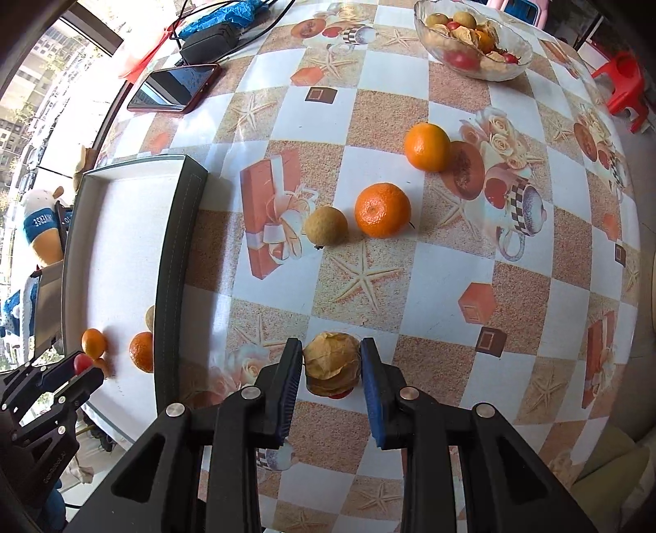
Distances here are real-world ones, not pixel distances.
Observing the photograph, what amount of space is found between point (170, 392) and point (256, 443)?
0.180 meters

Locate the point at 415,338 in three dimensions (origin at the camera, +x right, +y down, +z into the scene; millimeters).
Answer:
(60, 41, 168)

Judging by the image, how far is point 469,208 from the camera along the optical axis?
0.164 metres

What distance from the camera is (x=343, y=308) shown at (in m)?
0.175

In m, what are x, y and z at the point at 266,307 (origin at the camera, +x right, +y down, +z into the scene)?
(-0.047, 0.020, 0.181)

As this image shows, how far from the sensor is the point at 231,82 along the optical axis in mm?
196

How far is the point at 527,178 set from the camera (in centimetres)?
15.6

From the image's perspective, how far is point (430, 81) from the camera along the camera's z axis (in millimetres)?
168

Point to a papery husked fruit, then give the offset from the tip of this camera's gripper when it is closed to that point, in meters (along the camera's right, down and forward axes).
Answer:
(332, 362), offset (0.000, -0.001, -0.023)

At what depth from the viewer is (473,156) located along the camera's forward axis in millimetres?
163

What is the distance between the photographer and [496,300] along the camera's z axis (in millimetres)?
160

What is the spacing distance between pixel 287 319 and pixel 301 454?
120 mm

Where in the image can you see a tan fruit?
(325, 226)

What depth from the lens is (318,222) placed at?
0.154 metres

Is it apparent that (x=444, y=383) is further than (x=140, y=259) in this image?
No

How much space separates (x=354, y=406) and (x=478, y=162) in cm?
21.5

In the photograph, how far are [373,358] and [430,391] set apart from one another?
0.325ft

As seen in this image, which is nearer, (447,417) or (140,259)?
(447,417)

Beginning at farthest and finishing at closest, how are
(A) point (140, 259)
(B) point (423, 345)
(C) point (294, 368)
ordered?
1. (A) point (140, 259)
2. (B) point (423, 345)
3. (C) point (294, 368)
